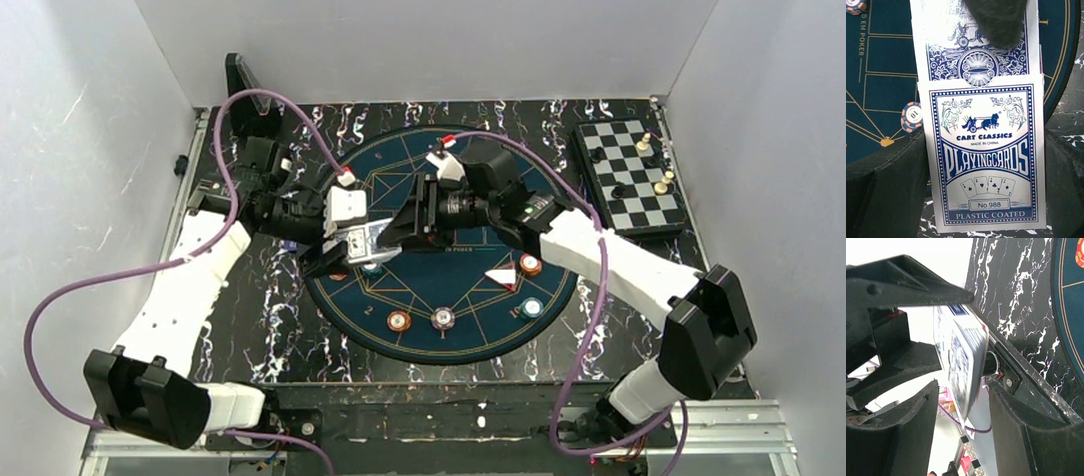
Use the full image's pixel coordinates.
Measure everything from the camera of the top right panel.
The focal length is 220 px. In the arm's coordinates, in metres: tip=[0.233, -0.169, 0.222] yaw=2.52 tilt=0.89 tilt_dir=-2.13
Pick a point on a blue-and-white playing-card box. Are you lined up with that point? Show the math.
Blue-and-white playing-card box: pixel (984, 164)
Where the gripper would land if lowered straight down: (985, 130)
Offset right in the image ≈ 0.002 m
Offset up in the image ≈ -0.015 m
Image right, in the arm's axes = (cos(yaw), sin(yaw)) = (cos(2.52), sin(2.52)) = (-0.813, 0.582)
Image up, in the arm's axes = (-sin(yaw), cos(yaw)) = (-0.582, -0.813)
Move = offset right * image right + offset up * image up = 0.002 * (-0.813, 0.582) + (-0.015) * (-0.582, -0.813) = (0.007, 0.013) m
Goal = tip + move = (0.233, -0.169) + (0.007, 0.013) = (0.240, -0.156) m
Length of the move = sqrt(0.007^2 + 0.013^2) = 0.015 m
Lined up (within 0.02 m)? 0.015 < 0.02, so yes
